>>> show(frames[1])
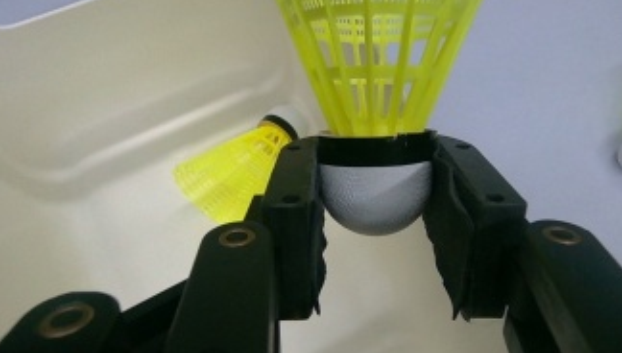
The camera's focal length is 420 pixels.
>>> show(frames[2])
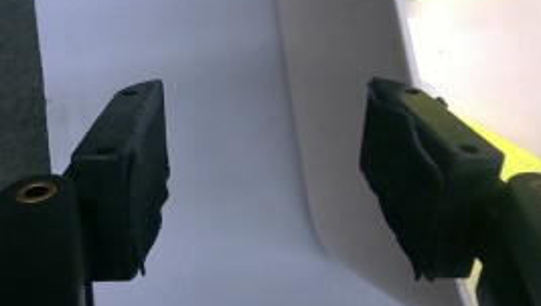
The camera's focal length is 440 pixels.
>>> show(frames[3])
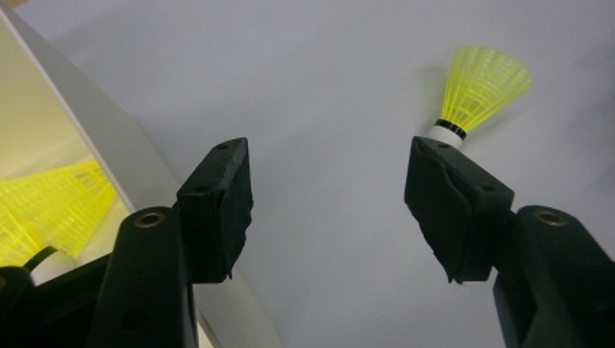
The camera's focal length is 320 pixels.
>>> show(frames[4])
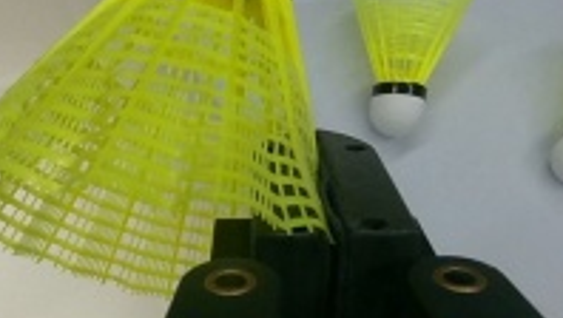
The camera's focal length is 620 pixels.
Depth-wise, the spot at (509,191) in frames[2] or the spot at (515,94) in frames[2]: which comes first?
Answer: The spot at (509,191) in frames[2] sits closer.
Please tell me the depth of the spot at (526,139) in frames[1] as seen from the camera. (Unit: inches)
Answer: Close to 11.1 inches.
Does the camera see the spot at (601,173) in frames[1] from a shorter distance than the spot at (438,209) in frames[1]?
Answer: No
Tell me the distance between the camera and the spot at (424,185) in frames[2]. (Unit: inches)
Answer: 3.4 inches or so.
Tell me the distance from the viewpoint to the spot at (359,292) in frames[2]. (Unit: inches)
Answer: About 9.6 inches from the camera.
